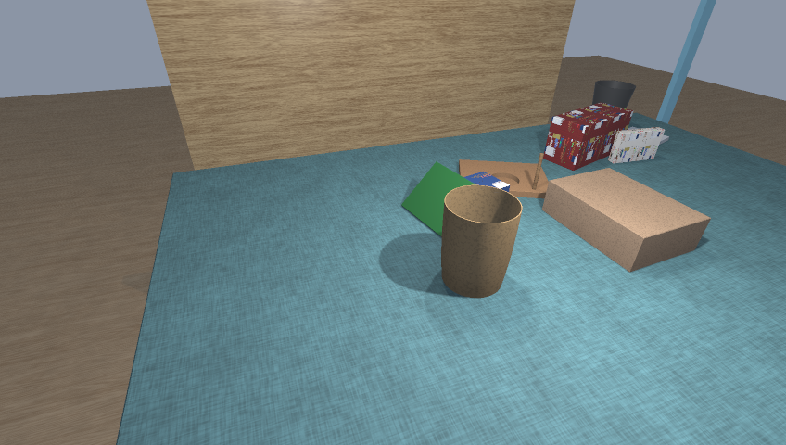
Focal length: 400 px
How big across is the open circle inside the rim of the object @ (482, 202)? 8.5 cm.
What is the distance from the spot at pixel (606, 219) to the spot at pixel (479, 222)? 18.0 cm.
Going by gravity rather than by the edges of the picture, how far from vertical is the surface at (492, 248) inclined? 1 deg.
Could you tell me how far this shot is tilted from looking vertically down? 57 deg.
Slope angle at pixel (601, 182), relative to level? 0 deg.
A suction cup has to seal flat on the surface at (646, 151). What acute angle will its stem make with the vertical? 90 deg.
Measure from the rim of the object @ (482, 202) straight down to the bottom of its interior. 10.3 cm.
